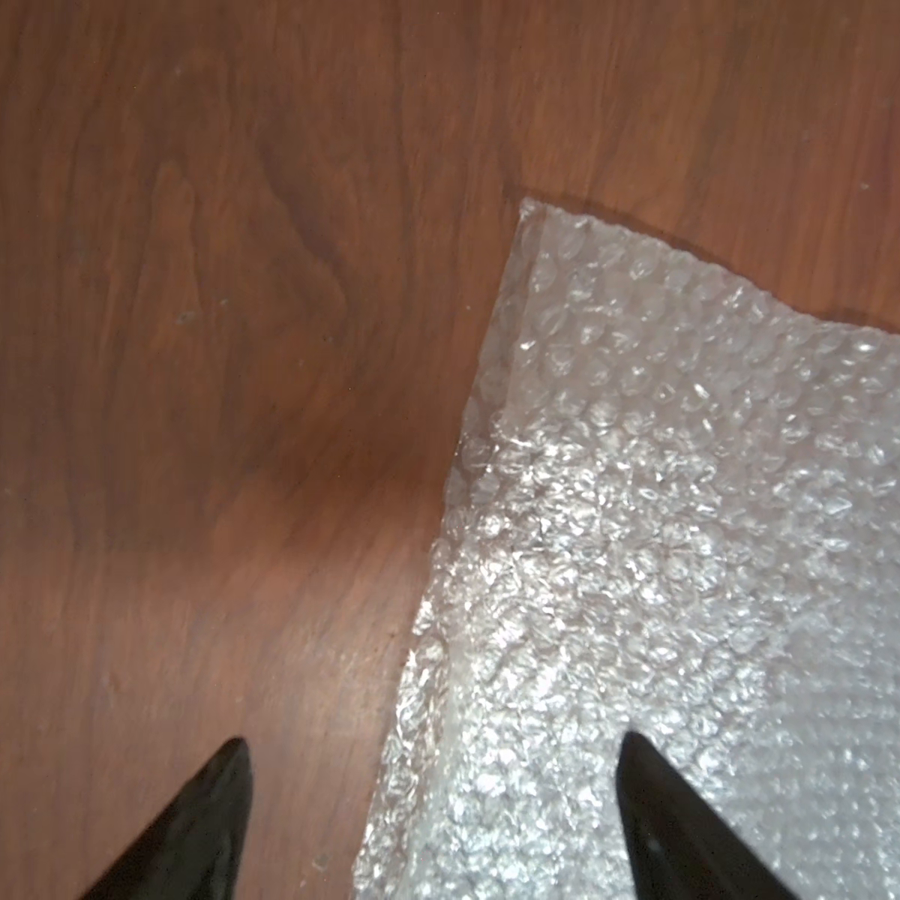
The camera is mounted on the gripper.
Q1. Depth of the bubble wrap at (787, 548) from the viewer? I need it in inches. No need to be exact. Format: JSON
A1. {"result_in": 6}

Q2. Sideways move to line up with the bubble wrap at (787, 548), please. I need it in inches. No need to be exact. Format: JSON Positive means right.
A2. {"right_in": 4}

